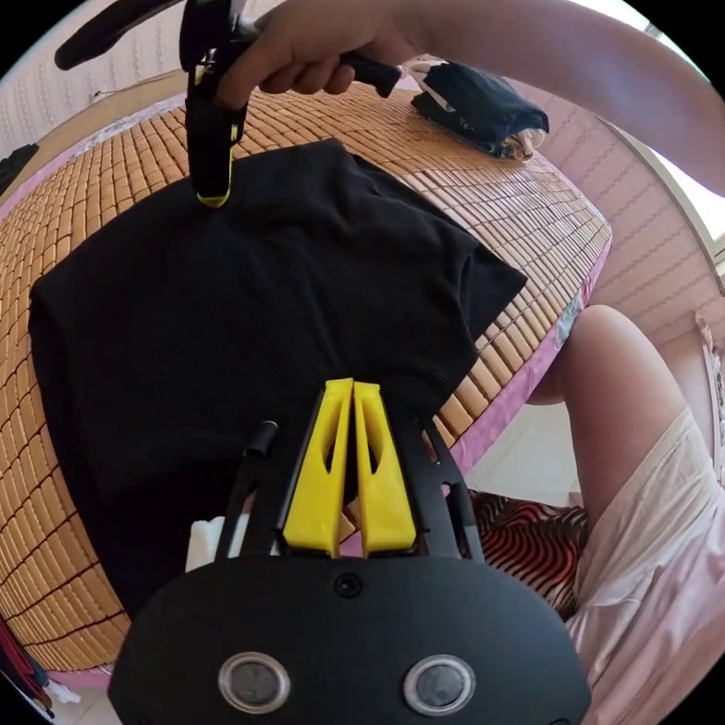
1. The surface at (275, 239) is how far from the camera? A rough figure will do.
21 centimetres.
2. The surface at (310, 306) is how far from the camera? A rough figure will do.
20 centimetres.
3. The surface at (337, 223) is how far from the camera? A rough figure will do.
23 centimetres.
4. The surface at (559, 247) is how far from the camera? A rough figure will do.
40 centimetres.
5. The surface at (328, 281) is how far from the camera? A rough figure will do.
21 centimetres.
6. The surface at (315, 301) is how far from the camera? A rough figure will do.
20 centimetres.
